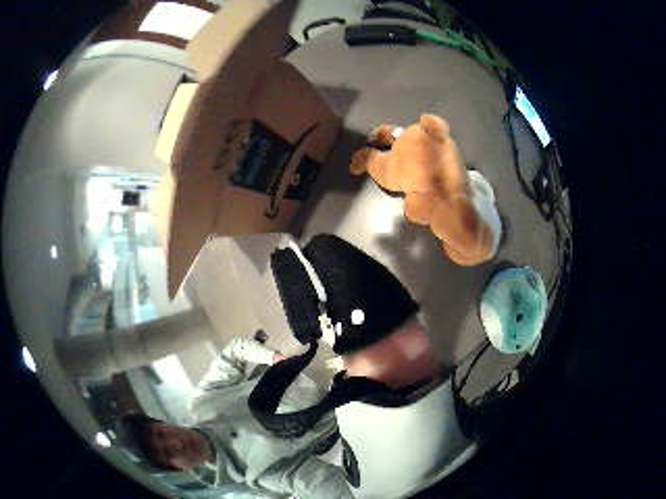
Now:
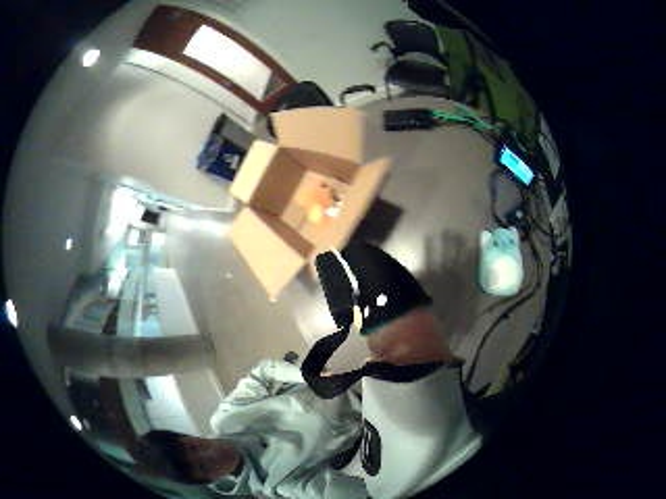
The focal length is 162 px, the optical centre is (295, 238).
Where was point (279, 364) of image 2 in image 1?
[250, 345]
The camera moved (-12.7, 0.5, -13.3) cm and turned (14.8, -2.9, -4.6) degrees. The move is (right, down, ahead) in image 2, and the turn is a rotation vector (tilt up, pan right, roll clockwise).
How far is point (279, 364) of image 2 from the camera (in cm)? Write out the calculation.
Match in image 1: (250, 345)
Lens distortion: too large to triangulate
Estimated depth ≈ 55.7 cm
